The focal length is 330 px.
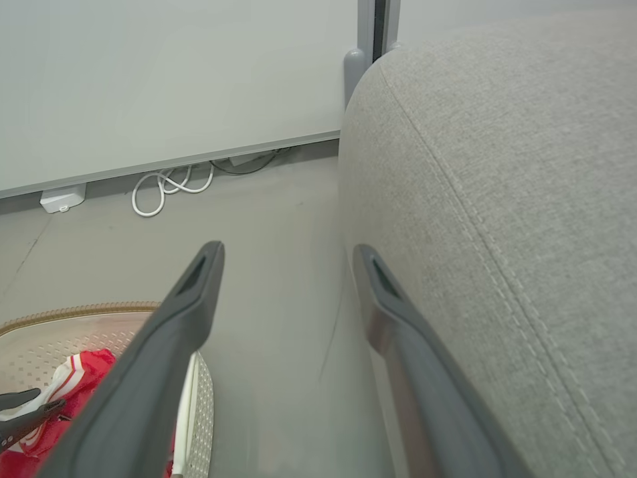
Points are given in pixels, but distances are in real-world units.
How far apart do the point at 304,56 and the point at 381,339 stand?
0.633m

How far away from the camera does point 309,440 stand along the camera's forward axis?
41.0cm

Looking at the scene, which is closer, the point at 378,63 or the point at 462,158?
the point at 462,158

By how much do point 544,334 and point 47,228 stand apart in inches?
36.05

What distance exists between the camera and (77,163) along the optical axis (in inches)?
26.25

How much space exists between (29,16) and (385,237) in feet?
2.178

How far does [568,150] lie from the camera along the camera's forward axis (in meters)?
0.179

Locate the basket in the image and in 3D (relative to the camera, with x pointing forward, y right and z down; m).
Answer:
[66,312], at (0.360, -0.300, 0.088)

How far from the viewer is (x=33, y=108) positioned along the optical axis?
56.6cm

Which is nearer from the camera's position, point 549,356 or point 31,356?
point 549,356

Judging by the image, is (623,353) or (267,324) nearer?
(623,353)

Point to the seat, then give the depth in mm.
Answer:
(534, 198), 168 mm

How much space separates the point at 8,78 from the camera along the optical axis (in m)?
0.519

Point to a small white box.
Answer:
(61, 198)

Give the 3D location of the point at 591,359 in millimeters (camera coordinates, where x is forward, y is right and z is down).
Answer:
(124, 100, 44)

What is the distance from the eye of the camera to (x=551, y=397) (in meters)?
0.126

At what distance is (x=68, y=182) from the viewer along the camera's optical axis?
2.287 ft

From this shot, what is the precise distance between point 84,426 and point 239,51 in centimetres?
64.6

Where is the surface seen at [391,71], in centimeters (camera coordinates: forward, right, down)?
(31.3, 6.9, -16.0)

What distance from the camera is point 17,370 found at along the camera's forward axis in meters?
0.379
